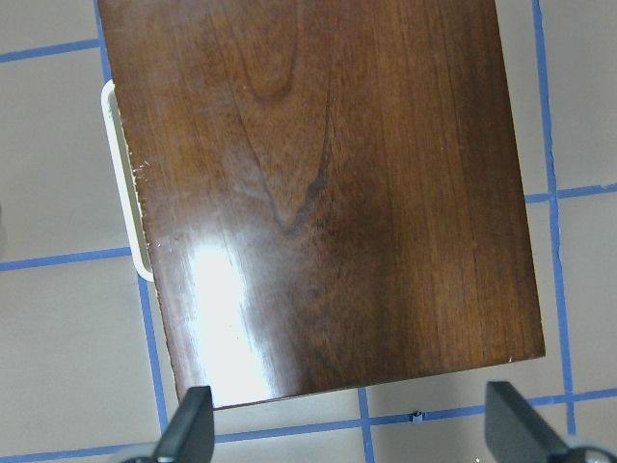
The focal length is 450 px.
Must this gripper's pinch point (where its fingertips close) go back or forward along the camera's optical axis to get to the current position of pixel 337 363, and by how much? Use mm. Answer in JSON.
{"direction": "forward", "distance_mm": 153}

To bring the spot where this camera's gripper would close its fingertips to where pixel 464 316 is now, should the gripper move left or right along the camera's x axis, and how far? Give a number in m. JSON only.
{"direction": "right", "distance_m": 0.093}

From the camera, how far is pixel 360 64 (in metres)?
0.298

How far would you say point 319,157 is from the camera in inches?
11.96

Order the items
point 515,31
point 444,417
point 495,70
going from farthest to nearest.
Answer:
point 444,417 > point 515,31 > point 495,70

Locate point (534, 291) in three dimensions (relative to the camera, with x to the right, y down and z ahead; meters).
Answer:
(0.153, 0.040, 0.306)

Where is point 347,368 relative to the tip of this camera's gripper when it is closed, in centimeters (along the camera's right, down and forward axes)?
(1.3, 3.8, 15.3)

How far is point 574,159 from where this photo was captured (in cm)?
50.2

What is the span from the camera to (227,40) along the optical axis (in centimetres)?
29.9

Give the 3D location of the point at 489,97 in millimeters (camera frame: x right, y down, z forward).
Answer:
(118, -90, 297)

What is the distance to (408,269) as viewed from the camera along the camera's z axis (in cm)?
30.8

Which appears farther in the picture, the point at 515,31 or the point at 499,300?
the point at 515,31

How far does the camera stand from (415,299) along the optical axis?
0.309 metres

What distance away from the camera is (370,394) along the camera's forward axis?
20.89 inches

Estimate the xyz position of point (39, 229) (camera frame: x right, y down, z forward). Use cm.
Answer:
(-32.2, -0.5, 52.8)

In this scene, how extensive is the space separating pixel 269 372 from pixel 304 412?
0.250 metres

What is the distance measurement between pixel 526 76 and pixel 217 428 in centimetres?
54.3

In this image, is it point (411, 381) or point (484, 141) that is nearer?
point (484, 141)

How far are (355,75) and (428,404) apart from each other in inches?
15.75

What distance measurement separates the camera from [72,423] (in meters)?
0.545

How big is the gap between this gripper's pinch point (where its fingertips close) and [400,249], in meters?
0.161

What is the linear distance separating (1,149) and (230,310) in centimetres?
40.2

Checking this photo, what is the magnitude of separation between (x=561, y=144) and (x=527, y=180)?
55 mm

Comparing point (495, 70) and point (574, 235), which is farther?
point (574, 235)

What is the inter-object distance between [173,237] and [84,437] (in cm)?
38.7

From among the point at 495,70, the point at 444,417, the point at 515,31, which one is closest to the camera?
the point at 495,70

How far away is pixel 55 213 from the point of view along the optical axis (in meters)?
0.526
